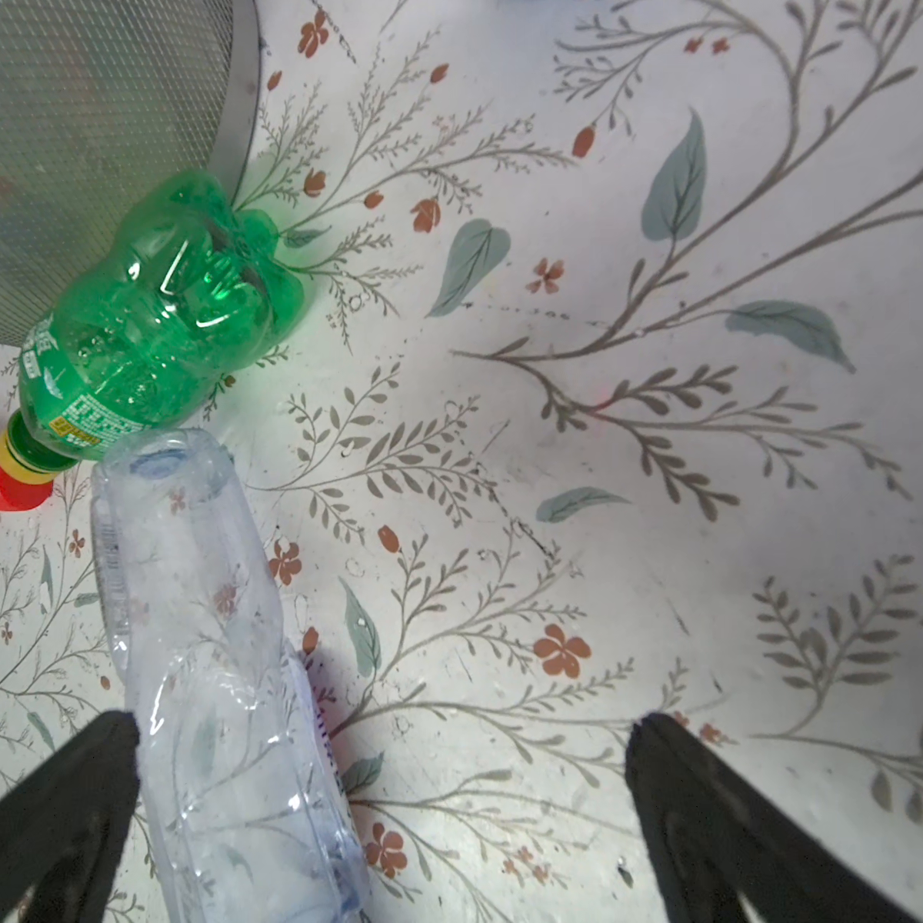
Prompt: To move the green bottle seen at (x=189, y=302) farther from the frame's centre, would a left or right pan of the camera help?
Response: right

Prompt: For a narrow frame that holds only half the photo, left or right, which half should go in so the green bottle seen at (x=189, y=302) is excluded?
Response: right

